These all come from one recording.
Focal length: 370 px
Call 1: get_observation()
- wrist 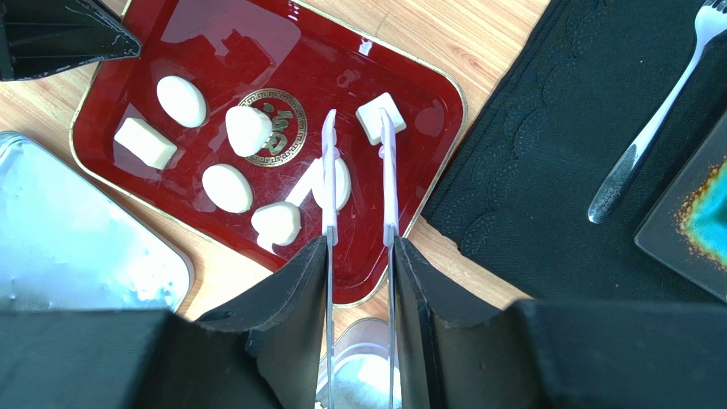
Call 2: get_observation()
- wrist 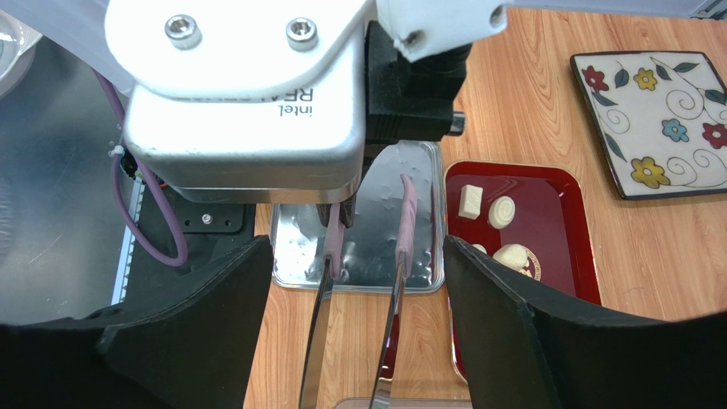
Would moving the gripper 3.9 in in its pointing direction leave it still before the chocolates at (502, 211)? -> Yes
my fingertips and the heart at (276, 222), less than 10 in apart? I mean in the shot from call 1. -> Yes
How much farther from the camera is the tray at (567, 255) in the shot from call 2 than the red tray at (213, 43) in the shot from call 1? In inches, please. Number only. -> 6.0
